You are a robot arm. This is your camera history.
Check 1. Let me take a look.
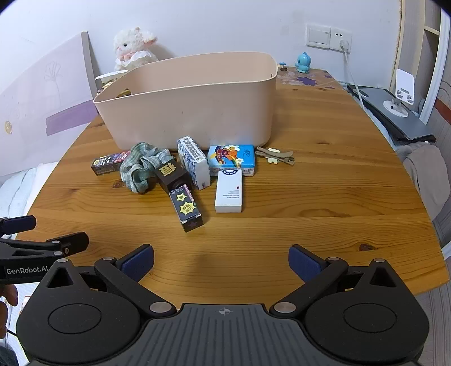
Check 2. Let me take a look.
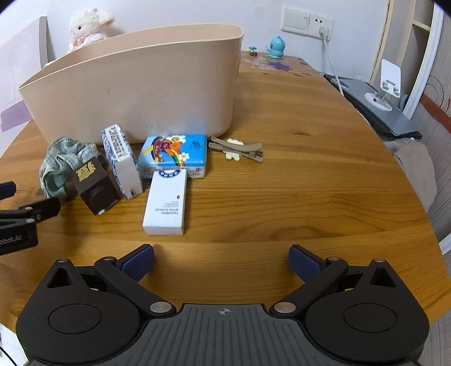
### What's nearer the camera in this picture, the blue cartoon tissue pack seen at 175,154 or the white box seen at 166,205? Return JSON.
{"answer": "white box"}

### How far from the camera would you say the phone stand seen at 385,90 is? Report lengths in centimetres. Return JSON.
{"answer_cm": 38}

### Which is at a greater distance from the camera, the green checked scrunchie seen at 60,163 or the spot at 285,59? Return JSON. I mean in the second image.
{"answer": "spot at 285,59"}

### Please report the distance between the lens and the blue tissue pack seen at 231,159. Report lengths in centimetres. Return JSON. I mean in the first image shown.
{"answer_cm": 28}

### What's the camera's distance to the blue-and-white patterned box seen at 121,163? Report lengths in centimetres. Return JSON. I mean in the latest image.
{"answer_cm": 16}

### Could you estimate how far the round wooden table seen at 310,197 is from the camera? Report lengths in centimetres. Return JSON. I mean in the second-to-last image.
{"answer_cm": 26}

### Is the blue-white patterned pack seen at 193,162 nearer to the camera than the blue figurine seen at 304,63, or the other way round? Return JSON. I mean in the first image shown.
{"answer": "blue-white patterned pack"}

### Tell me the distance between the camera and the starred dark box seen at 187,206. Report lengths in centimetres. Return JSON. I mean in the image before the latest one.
{"answer_cm": 24}

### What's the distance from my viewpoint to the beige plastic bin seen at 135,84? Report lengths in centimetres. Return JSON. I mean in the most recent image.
{"answer_cm": 16}

